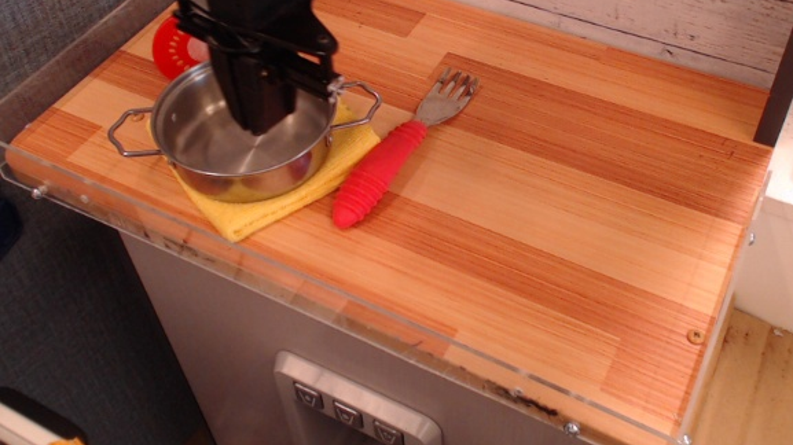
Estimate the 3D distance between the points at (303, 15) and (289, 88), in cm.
4.9
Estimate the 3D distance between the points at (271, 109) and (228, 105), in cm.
3.0
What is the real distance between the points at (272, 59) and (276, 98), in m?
0.033
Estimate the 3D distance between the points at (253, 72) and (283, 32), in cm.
2.6
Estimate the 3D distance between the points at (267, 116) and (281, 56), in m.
0.032
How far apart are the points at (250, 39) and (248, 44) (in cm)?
0.4
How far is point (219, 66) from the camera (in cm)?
39.2
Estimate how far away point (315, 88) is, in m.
0.372
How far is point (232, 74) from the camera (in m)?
0.396
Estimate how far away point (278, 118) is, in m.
0.413
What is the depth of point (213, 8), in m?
0.372
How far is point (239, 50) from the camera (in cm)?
39.1
